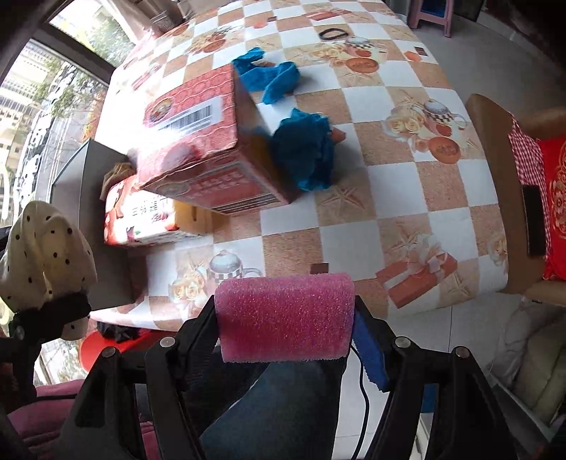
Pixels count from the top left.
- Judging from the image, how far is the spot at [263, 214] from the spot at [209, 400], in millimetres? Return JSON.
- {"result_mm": 322}
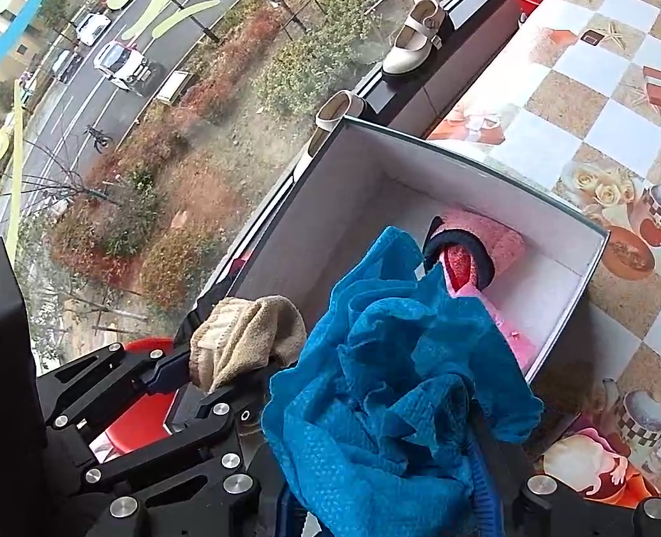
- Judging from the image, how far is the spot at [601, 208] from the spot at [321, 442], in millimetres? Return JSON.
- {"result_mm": 300}
